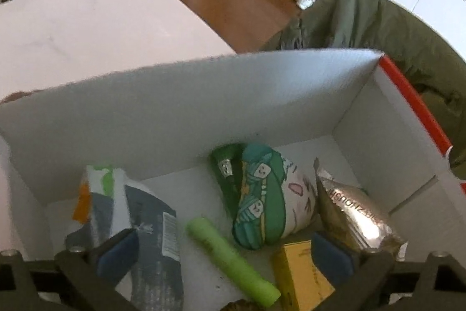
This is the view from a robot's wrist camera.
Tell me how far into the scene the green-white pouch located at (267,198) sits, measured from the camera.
20.8 centimetres
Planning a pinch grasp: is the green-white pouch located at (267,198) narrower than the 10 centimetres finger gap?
yes
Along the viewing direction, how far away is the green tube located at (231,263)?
20.7 centimetres
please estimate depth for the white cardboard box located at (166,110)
18.9 centimetres
